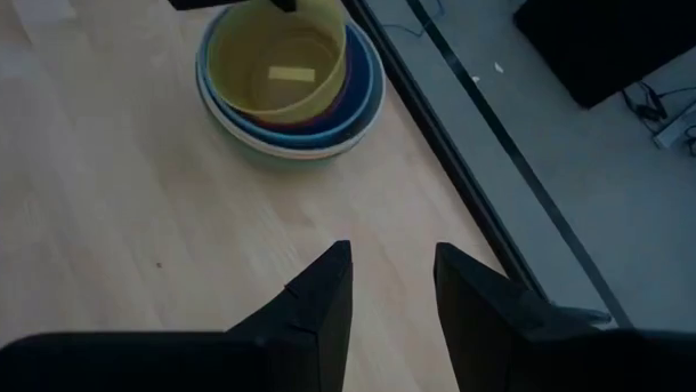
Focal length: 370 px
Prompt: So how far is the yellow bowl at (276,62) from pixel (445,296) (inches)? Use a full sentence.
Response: The real-world distance between the yellow bowl at (276,62) and pixel (445,296) is approximately 13.0 inches.

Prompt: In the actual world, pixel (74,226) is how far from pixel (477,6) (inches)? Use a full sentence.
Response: The segment joining pixel (74,226) and pixel (477,6) has a length of 76.5 inches.

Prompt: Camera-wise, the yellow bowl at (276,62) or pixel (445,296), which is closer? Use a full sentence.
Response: When the yellow bowl at (276,62) and pixel (445,296) are compared by distance to the camera, the closer is pixel (445,296).

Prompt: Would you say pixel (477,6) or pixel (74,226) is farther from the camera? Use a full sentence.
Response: Comparing pixel (74,226) and pixel (477,6), the more distant object is pixel (477,6).

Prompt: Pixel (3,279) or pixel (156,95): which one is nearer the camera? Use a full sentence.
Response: Of pixel (3,279) and pixel (156,95), the camera is closer to pixel (3,279).

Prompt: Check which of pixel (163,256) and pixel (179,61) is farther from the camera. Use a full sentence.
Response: Looking at pixel (163,256) and pixel (179,61), the one further back is pixel (179,61).

